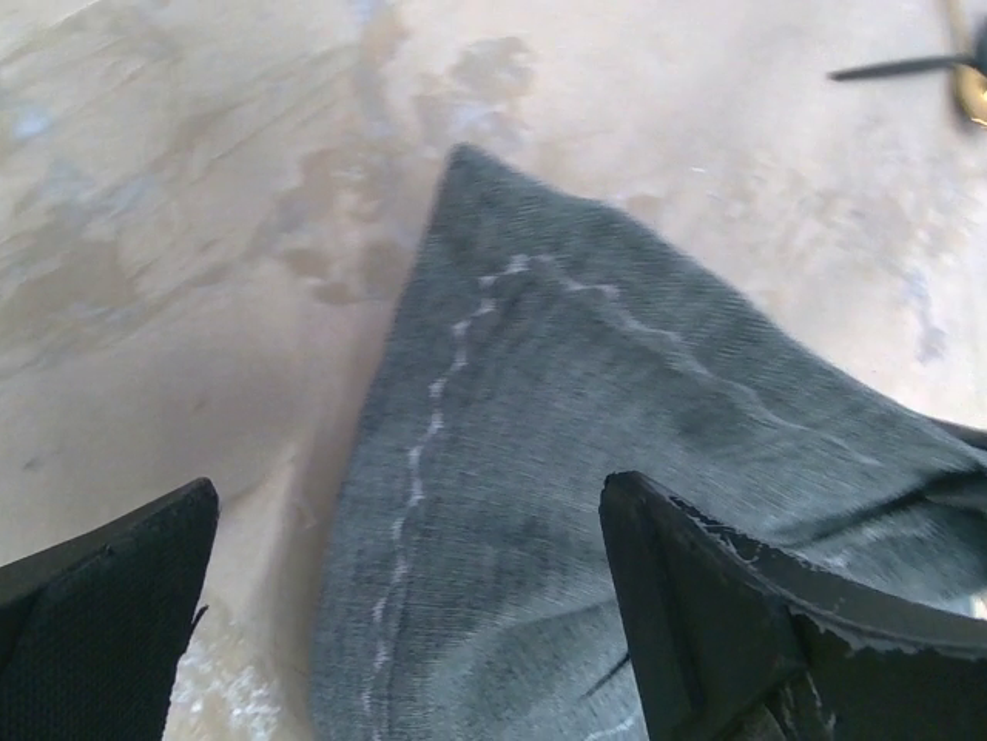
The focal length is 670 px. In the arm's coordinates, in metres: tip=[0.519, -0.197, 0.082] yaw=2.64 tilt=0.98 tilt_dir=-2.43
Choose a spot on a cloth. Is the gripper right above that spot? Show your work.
Cloth: pixel (464, 567)
Spot straight below the gripper: (330, 469)
Error right in the picture ≈ 0.034 m
Error up in the picture ≈ -0.029 m
Picture right, in the arm's axes = (cos(yaw), sin(yaw)) = (cos(2.64), sin(2.64)) = (-0.877, 0.481)
Picture up, in the arm's axes = (-sin(yaw), cos(yaw)) = (-0.481, -0.877)
Move = error right × picture right + error up × picture up = 0.034 × (-0.877, 0.481) + (-0.029) × (-0.481, -0.877) = (-0.016, 0.042) m
New position = tip + move = (0.519, -0.197) + (-0.016, 0.042) = (0.503, -0.155) m
Length of the move = √((-0.016)² + 0.042²) = 0.045 m
Lined up (within 0.02 m)? 0.045 ≥ 0.02, so no
